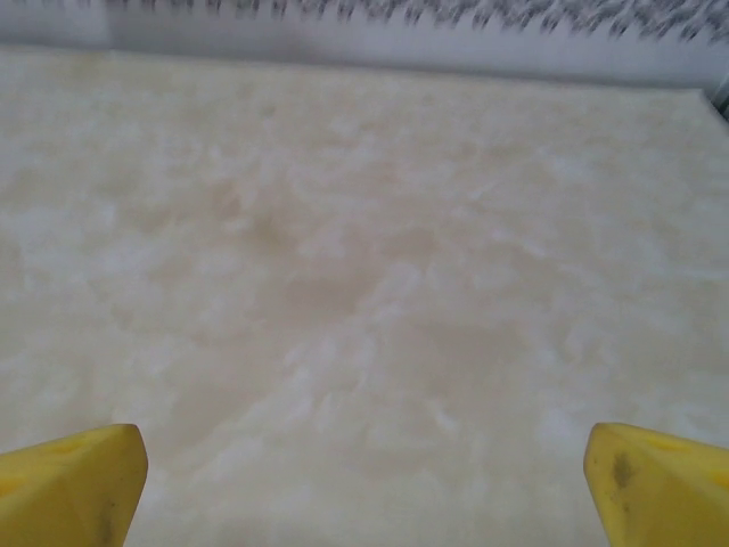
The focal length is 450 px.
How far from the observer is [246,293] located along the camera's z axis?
0.777 feet

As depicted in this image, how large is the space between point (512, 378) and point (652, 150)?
0.249 m

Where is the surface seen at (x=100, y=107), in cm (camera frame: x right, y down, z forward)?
(-21.2, -13.7, 35.7)

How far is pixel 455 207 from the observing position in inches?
11.38

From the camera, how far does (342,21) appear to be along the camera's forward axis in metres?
0.395

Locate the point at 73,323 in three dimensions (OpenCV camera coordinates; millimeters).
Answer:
(-145, 22, 221)

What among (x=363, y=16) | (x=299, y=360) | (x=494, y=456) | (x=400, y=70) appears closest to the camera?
(x=494, y=456)

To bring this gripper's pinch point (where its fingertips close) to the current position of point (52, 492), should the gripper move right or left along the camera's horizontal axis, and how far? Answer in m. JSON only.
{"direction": "left", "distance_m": 0.048}

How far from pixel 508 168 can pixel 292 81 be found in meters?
0.207

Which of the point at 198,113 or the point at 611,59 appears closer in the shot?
the point at 198,113

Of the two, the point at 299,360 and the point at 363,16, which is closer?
the point at 299,360

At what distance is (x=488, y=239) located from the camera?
0.271 metres

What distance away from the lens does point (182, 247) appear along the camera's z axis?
0.258 m

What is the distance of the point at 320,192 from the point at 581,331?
0.578ft

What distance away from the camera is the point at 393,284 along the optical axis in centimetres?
24.5

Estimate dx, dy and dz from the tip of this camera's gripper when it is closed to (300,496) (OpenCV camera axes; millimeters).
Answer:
(-26, 49, 79)

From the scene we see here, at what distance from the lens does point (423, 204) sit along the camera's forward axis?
290 millimetres

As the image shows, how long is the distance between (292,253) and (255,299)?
0.037 m

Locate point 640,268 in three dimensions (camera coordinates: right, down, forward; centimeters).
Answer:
(16.1, -0.6, 25.9)

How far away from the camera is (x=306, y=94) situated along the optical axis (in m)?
0.381

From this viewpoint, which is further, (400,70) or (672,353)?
(400,70)

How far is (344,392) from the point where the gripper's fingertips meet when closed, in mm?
110

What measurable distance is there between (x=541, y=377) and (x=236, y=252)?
0.573ft

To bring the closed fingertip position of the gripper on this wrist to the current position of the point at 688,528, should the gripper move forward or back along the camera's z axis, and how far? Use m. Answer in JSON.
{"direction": "back", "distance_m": 0.027}

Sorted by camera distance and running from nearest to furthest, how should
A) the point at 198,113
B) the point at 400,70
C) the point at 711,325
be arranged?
the point at 711,325 < the point at 198,113 < the point at 400,70

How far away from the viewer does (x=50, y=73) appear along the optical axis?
39.1 centimetres

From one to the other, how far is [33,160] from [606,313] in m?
0.378
